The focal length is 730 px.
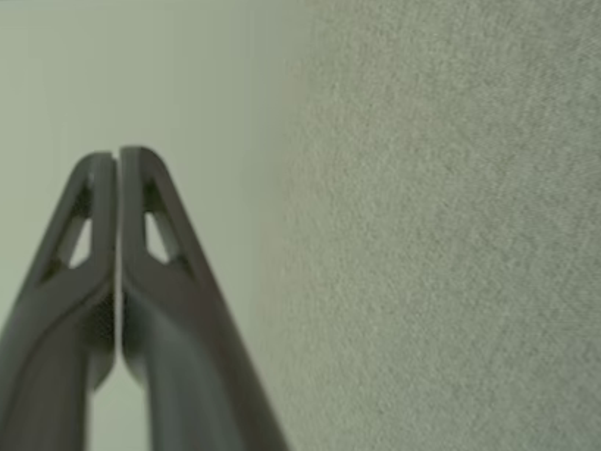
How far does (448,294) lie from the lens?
27.0 centimetres

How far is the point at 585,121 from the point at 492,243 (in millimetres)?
53

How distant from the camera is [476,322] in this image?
25.8cm

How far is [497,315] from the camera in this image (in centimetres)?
24.7

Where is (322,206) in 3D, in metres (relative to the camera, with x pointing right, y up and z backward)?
(0.010, 0.010, -0.376)

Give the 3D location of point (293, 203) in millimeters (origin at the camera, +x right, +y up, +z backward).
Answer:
(-4, 13, -430)

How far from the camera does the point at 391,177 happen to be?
29.9 centimetres

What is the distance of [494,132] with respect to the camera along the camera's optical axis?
0.770 ft

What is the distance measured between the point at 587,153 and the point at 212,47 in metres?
0.62

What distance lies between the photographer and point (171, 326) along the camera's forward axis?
0.07 metres

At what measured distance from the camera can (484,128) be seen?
0.24 meters

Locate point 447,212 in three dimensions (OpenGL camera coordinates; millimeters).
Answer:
(47, 5, -263)

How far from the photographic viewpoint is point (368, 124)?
0.31m

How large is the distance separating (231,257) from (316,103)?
63.0 cm

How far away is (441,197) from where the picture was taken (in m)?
0.27
